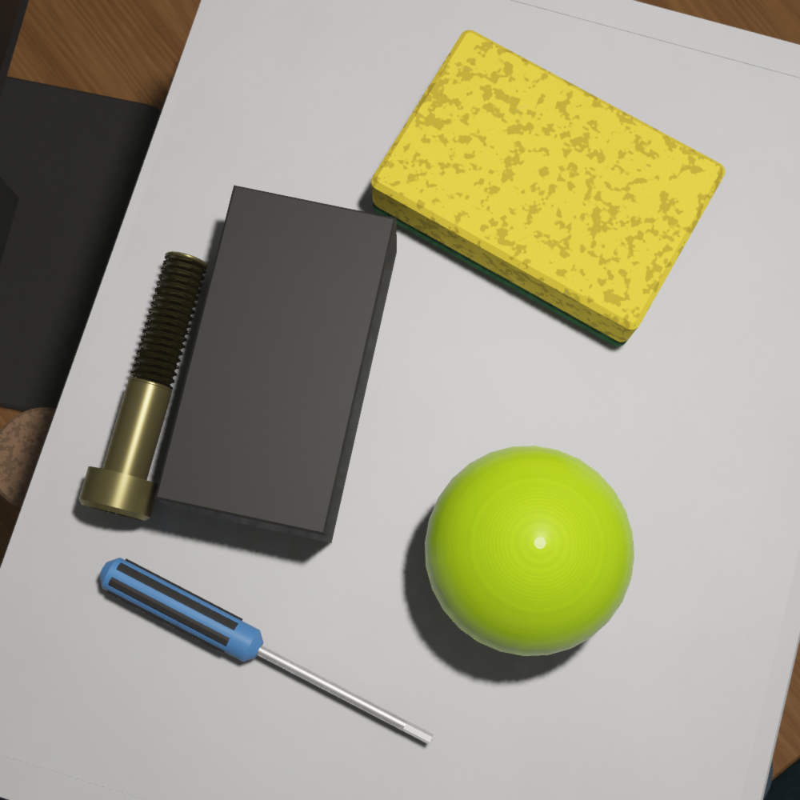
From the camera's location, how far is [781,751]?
73.6 cm

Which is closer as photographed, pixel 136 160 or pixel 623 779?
pixel 623 779

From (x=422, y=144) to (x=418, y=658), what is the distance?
0.177m

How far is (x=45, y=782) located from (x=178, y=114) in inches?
9.53

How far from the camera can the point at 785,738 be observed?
738mm

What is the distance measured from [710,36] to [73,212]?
1.561 feet

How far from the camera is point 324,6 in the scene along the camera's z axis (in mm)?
455

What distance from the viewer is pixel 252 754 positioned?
0.405 metres

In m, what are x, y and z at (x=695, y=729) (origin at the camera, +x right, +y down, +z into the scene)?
(0.100, 0.112, 0.406)

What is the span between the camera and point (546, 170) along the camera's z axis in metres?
0.413

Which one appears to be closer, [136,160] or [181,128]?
[181,128]

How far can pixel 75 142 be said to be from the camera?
80.1cm

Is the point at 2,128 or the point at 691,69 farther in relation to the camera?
the point at 2,128

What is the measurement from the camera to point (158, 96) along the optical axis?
32.17 inches

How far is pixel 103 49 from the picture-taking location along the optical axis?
824mm

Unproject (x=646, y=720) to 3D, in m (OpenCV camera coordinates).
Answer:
(0.083, 0.109, 0.407)

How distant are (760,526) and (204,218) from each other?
0.228m
